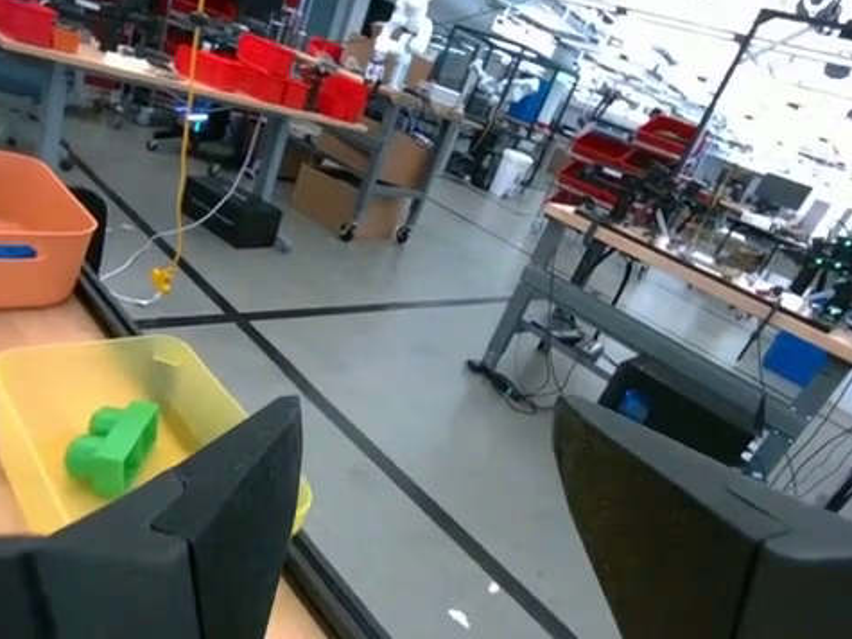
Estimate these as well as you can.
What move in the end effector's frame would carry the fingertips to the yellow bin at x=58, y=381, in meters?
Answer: Using the gripper's own axes, the move from the fingertips to the yellow bin at x=58, y=381 is 0.214 meters to the left, 0.113 meters down and 0.240 meters forward.
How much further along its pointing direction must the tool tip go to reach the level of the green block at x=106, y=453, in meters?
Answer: The forward offset of the green block at x=106, y=453 from the gripper's fingertips along the tool axis is 0.200 meters.
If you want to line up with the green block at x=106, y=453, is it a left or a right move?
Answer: Relative to my fingers, the green block at x=106, y=453 is on my left.
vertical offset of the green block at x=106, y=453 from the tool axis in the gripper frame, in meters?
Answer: The gripper's vertical error to the green block at x=106, y=453, expressed in its own frame, is 0.141 meters down.
